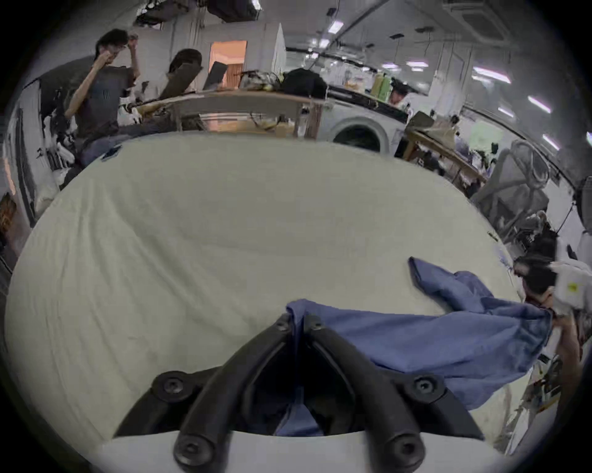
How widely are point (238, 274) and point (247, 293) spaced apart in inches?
1.01

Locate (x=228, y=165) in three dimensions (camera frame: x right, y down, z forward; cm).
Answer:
(-16.6, -17.6, 38.6)

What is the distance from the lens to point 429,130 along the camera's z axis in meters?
0.873

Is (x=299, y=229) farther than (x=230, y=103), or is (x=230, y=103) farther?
(x=230, y=103)

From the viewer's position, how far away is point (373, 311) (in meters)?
0.193

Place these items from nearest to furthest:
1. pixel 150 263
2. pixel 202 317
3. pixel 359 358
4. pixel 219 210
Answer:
1. pixel 359 358
2. pixel 202 317
3. pixel 150 263
4. pixel 219 210

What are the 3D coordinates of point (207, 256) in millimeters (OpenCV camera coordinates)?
(-114, 26, 206)

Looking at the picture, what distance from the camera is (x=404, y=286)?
0.224m

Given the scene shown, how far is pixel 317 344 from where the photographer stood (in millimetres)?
75

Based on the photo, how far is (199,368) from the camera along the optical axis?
0.120 m

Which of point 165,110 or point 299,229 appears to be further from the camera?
point 165,110

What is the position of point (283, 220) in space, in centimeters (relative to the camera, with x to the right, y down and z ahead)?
(-2.0, -2.6, 27.8)

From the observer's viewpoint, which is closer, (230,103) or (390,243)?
(390,243)

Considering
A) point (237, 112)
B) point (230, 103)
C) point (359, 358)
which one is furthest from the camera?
point (237, 112)

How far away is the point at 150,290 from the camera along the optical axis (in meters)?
0.156

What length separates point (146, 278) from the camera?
164 millimetres

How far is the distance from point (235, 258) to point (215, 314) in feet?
0.246

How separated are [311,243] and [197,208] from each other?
19.7 cm

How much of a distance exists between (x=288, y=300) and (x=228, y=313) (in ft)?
0.225

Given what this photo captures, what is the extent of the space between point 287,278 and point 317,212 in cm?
14.6

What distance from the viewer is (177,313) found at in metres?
0.150

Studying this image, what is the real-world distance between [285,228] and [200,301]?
0.158 m

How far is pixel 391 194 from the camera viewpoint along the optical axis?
0.426 m
